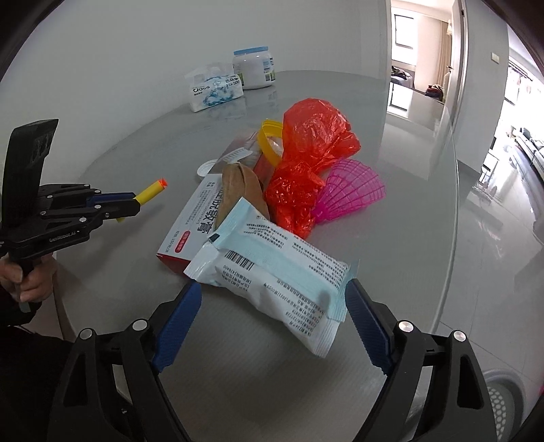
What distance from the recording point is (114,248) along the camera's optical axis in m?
0.213

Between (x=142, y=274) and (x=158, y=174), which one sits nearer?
(x=142, y=274)

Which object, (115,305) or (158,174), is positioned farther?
(158,174)

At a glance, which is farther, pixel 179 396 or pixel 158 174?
pixel 158 174

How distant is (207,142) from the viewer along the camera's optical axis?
1.155 ft

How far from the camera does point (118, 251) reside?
208 millimetres

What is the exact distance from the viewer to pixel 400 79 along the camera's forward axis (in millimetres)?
2338

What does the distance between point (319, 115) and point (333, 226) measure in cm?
11.2

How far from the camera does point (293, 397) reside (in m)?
0.110

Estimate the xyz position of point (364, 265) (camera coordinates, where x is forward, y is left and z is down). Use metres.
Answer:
(0.167, -0.079, 0.029)

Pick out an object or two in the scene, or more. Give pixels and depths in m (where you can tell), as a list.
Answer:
- pink mesh [350,190]
- white-and-blue packet [272,269]: 0.128 m
- red plastic bag [316,136]: 0.181 m

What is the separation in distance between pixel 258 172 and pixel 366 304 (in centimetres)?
16.4

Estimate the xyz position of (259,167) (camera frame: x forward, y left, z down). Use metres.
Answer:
(0.212, 0.014, -0.068)

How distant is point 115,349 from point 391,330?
112 millimetres

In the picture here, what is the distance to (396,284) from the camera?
5.97 inches

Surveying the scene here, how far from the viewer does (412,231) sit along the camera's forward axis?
0.182m

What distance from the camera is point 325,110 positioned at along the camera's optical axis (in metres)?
0.184

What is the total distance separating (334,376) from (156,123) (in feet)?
2.408
